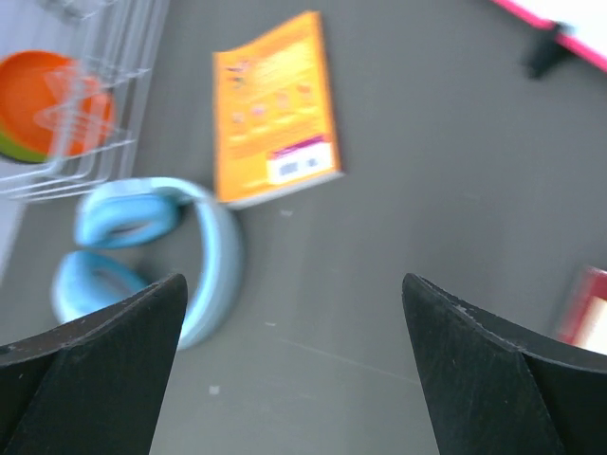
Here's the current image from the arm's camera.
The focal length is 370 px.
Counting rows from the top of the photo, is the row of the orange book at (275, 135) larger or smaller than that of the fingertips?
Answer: Smaller
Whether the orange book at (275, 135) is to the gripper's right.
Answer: No
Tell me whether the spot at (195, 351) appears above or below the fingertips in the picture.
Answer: Below
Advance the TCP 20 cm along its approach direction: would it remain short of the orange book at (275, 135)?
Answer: Yes
